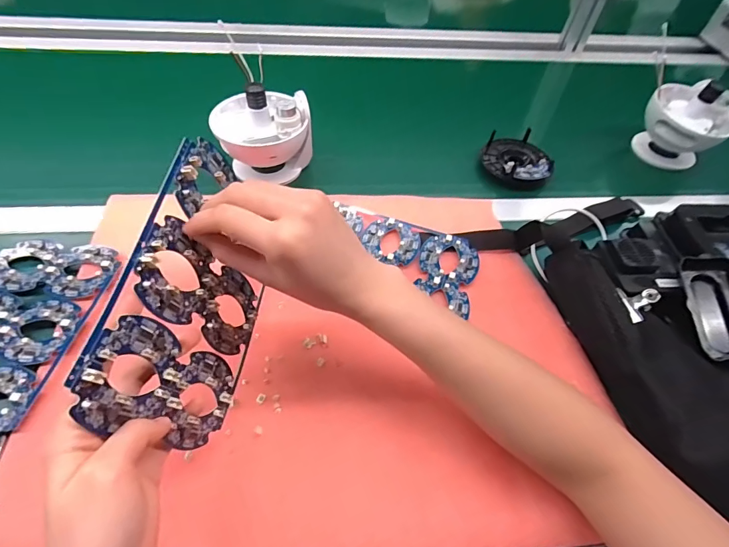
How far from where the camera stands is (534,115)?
0.976m

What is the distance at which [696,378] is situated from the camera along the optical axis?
0.358m

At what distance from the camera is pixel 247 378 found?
14.33 inches

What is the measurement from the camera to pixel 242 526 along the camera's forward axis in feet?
0.984

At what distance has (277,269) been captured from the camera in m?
0.248

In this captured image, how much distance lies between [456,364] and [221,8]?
1.405 metres

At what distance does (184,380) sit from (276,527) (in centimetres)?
13.5

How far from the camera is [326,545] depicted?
29.9 centimetres

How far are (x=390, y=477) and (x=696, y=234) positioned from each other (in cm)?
44.1

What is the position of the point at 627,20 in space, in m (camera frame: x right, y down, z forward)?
(0.965, -0.929, 1.472)

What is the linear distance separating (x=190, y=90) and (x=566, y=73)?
2.510 ft

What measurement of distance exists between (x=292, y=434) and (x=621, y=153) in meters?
0.716

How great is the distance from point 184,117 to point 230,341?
1.847 ft

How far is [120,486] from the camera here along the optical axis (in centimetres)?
19.6

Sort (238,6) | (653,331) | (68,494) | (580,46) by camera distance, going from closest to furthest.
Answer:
1. (68,494)
2. (653,331)
3. (580,46)
4. (238,6)

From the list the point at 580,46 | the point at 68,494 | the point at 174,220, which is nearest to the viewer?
the point at 68,494

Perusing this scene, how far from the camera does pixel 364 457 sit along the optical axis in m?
0.331

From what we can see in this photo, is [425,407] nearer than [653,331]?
Yes

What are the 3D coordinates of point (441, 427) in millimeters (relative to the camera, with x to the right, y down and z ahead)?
(65, 130, 338)

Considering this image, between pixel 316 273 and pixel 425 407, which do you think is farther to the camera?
pixel 425 407

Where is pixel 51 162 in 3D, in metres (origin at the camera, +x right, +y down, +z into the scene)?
(-0.468, -0.166, 0.599)

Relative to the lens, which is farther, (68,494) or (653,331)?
(653,331)

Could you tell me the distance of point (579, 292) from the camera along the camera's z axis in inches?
15.43
